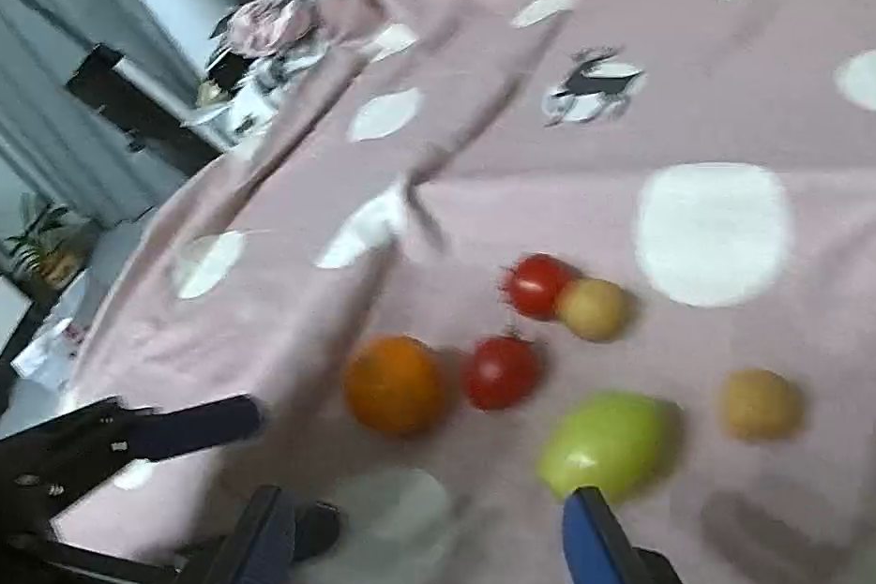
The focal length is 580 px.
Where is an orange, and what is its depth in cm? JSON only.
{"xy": [395, 389], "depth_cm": 23.2}
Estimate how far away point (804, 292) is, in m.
0.195
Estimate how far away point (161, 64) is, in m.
1.299
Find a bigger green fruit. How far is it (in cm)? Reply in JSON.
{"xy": [614, 441], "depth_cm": 17.4}
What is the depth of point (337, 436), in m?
0.265
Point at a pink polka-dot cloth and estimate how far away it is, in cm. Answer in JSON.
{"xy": [713, 42], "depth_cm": 31.9}
